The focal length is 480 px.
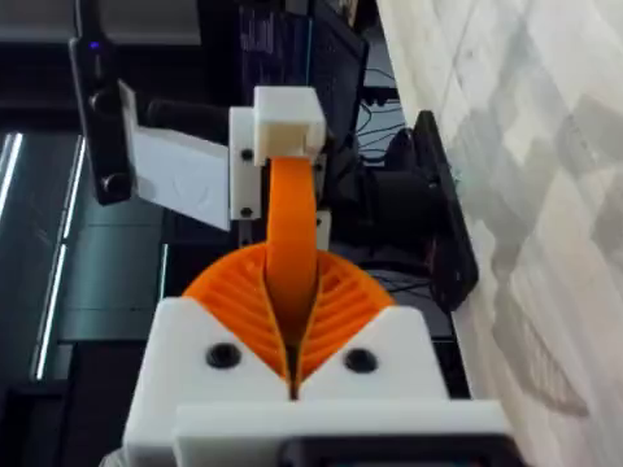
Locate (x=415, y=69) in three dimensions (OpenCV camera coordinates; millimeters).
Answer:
(118, -187, 546)

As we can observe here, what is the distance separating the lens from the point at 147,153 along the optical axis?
33.5 cm

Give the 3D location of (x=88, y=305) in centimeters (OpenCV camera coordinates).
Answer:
(-129.0, 41.9, 268.1)

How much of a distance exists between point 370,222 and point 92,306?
8.700 feet

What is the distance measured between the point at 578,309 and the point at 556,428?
7.7 centimetres

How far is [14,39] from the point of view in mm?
2945

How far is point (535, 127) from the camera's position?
0.312 meters

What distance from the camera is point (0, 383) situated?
1.936 m

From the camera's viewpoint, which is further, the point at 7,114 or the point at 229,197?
the point at 7,114

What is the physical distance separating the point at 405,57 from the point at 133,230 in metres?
2.692

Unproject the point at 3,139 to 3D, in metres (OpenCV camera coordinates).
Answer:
(-1.913, -0.585, 2.820)

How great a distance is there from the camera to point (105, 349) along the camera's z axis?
175.3cm

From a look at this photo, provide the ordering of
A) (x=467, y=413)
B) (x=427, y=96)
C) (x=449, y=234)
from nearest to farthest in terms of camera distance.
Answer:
(x=467, y=413) → (x=449, y=234) → (x=427, y=96)

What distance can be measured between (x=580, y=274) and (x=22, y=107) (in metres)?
3.278

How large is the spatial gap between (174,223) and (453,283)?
280.8 centimetres

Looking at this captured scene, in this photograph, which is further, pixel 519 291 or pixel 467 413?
pixel 519 291

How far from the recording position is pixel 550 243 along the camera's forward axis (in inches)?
11.66

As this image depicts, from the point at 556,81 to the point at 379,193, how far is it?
0.174 meters

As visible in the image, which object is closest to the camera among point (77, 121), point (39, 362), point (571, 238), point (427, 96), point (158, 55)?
point (571, 238)

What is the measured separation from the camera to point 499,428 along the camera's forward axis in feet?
0.368

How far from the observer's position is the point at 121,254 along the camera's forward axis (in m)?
2.864

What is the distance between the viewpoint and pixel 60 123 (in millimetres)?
2923

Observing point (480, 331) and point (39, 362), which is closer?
point (480, 331)
